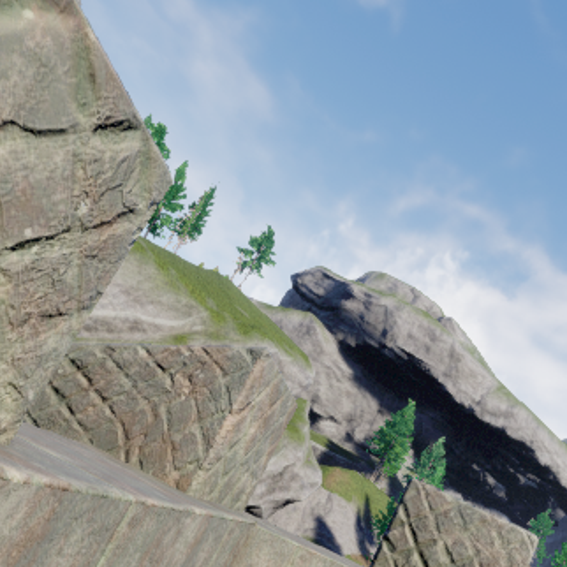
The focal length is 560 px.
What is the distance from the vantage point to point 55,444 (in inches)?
91.6

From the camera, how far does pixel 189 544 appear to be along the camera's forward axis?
248cm

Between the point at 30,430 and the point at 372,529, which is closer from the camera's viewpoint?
the point at 30,430

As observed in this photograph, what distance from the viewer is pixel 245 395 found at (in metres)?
3.36

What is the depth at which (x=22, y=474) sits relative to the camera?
130 centimetres

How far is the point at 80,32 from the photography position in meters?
1.44

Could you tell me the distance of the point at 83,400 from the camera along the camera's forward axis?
3.47m

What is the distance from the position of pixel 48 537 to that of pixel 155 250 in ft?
149

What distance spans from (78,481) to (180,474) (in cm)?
166

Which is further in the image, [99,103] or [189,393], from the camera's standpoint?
[189,393]

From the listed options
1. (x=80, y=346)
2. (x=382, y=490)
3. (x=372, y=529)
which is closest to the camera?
(x=80, y=346)

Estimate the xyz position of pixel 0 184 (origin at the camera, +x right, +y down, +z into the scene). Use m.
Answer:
(-0.61, -0.20, 1.37)

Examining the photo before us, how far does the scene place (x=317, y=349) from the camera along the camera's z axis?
79.4 metres

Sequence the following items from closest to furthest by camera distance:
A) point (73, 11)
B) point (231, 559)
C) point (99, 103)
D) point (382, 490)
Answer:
point (73, 11) → point (99, 103) → point (231, 559) → point (382, 490)

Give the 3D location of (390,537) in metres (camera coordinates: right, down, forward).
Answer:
(1.04, 2.50, 5.09)

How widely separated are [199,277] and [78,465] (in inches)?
1877

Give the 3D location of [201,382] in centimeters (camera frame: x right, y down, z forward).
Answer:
(-48, 62, 340)

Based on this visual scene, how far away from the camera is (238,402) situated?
333 cm

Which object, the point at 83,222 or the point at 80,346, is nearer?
the point at 83,222

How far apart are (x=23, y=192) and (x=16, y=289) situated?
24 cm

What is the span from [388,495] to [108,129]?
79502 millimetres

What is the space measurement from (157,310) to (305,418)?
87.8 feet

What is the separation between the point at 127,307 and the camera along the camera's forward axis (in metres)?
38.4
